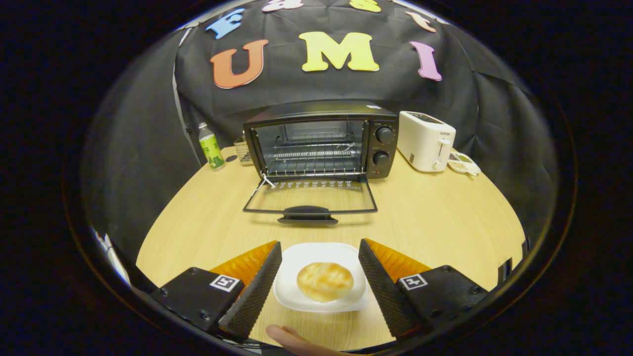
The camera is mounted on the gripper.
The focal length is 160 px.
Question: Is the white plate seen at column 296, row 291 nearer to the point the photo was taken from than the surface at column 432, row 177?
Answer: Yes.

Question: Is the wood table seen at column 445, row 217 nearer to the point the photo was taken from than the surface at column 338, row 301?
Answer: No.

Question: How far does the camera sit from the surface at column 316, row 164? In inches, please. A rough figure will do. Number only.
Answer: 16

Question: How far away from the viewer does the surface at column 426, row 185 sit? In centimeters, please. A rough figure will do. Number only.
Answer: 36

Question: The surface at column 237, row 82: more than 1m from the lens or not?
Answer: No.

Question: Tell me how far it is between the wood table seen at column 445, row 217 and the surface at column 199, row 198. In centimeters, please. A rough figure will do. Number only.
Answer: 65

